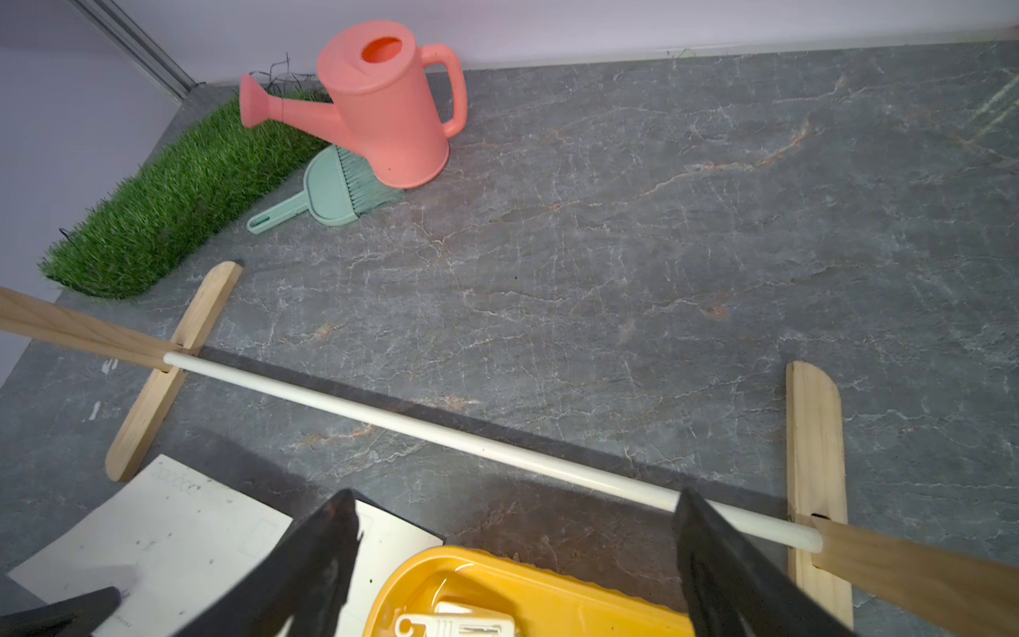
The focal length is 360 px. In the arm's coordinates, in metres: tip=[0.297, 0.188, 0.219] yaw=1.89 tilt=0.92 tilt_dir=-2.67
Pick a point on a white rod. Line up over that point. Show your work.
White rod: pixel (441, 436)
Spot straight below the gripper: (563, 499)
Offset right in the picture ≈ -0.094 m
Offset up in the picture ≈ 0.041 m
Picture right, in the arm's axes = (cos(yaw), sin(yaw)) = (cos(1.89), sin(1.89)) = (-0.314, 0.949)
Picture up, in the arm's axes = (-sin(yaw), cos(yaw)) = (-0.949, -0.314)
Move = offset right × picture right + offset up × picture up = -0.094 × (-0.314, 0.949) + 0.041 × (-0.949, -0.314) = (-0.009, -0.102) m
Target = tip + move = (0.297, 0.188) + (-0.009, -0.102) = (0.288, 0.086) m
Distance to move = √((-0.009)² + (-0.102)²) = 0.102 m
Lined up already (within 0.02 m)? 0.102 ≥ 0.02, so no
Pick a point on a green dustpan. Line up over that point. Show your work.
Green dustpan: pixel (330, 192)
Spot straight below the gripper: (563, 499)
Offset right in the picture ≈ -0.265 m
Offset up in the picture ≈ 0.307 m
Picture right, in the arm's axes = (cos(yaw), sin(yaw)) = (cos(1.89), sin(1.89)) = (-0.314, 0.949)
Picture up, in the arm's axes = (-sin(yaw), cos(yaw)) = (-0.949, -0.314)
Move = offset right × picture right + offset up × picture up = -0.265 × (-0.314, 0.949) + 0.307 × (-0.949, -0.314) = (-0.208, -0.348) m
Target = tip + move = (0.297, 0.188) + (-0.208, -0.348) = (0.089, -0.160) m
Distance to move = √((-0.208)² + (-0.348)²) = 0.405 m
Lined up already (within 0.02 m)? 0.405 ≥ 0.02, so no
